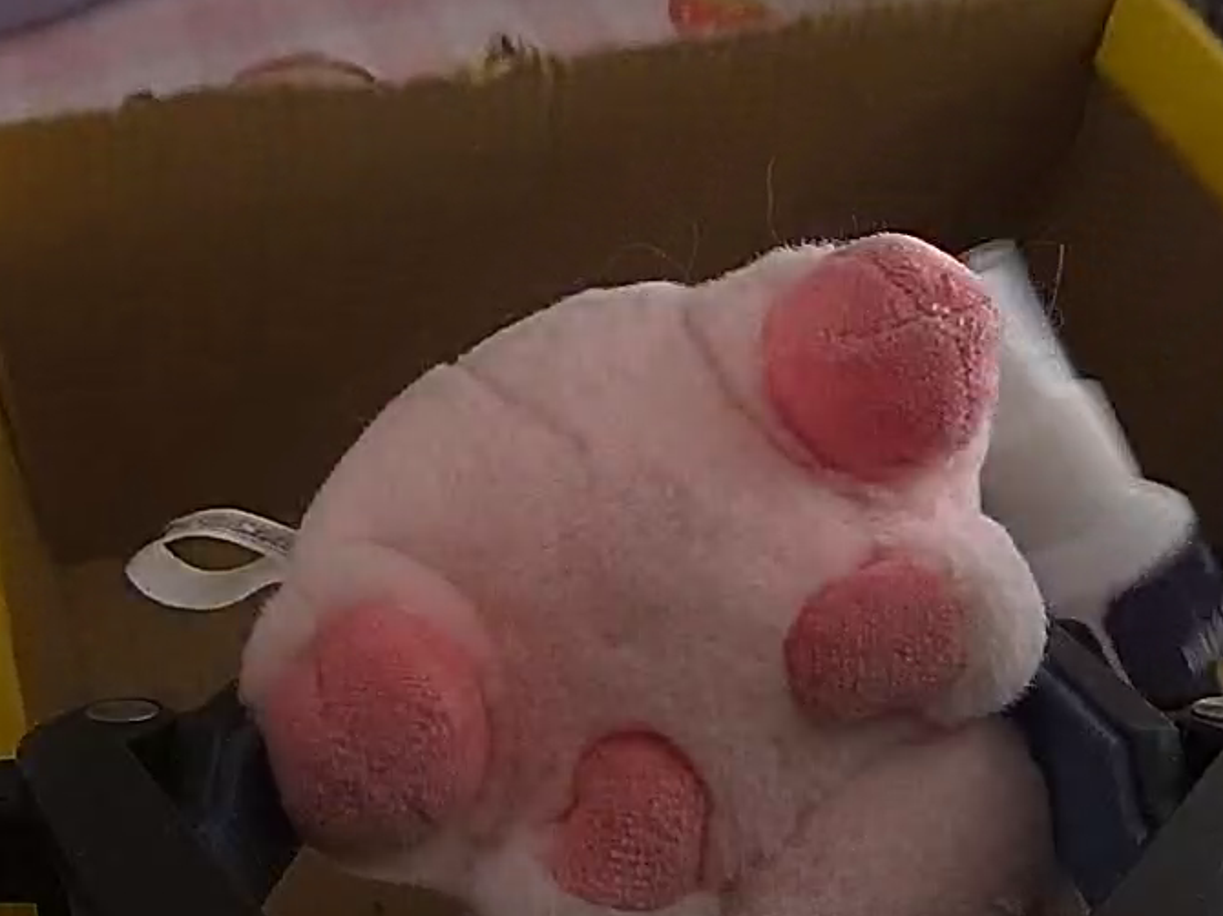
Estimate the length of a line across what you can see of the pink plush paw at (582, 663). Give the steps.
Physical size ≈ 6.9 cm
Opposite edges: (252, 709), (1045, 601)
Size in pixels = √((1045 - 252)² + (709 - 601)²) = 800 px
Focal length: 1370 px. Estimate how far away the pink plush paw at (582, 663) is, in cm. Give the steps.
Depth = focal length · physical size / size in pixels = 1370 · 6.9 / 800 = 11.8 cm
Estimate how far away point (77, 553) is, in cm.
26.0
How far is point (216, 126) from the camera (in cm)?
20.7
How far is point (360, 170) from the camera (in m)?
0.225
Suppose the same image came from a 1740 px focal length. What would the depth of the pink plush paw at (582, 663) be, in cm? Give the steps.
Depth = focal length · physical size / size in pixels = 1740 · 6.9 / 800 = 15.0 cm
